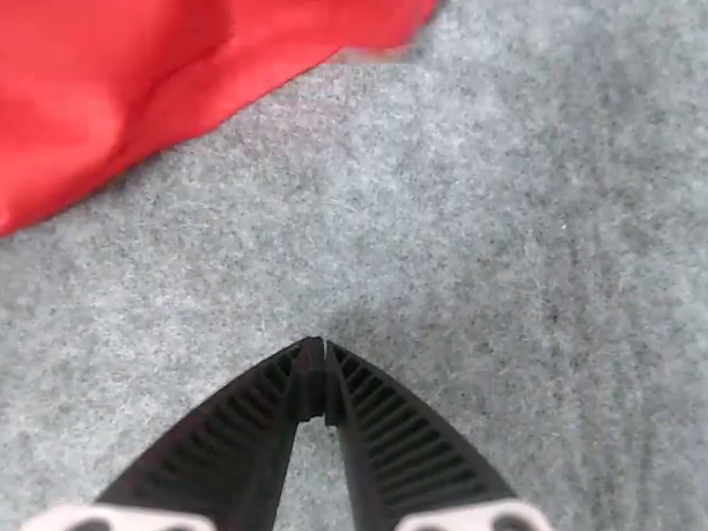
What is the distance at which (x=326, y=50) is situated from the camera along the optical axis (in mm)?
149

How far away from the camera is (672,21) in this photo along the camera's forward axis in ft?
0.483

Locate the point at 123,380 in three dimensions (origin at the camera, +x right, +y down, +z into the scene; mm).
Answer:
(-62, 31, 141)

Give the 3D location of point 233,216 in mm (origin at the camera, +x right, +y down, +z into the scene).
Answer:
(-34, -14, 145)

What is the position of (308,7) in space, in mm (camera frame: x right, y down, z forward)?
(-13, -71, 144)

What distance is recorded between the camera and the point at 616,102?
145mm

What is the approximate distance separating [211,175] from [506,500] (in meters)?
0.111

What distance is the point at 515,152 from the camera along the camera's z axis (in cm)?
14.5

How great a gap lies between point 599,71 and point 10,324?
177mm

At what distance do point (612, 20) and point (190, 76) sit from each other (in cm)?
12.0

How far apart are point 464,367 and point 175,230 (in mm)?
87

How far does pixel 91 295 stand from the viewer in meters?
0.144

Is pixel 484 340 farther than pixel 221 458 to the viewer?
Yes

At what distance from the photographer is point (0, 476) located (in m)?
0.139

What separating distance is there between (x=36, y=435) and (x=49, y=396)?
0.42 inches

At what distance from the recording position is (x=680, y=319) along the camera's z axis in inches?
5.42

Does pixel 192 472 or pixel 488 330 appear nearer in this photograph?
pixel 192 472

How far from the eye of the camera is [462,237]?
14.3 cm

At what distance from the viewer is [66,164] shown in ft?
0.443

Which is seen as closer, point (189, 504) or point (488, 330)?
point (189, 504)

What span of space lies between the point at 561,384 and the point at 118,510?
10.9 centimetres
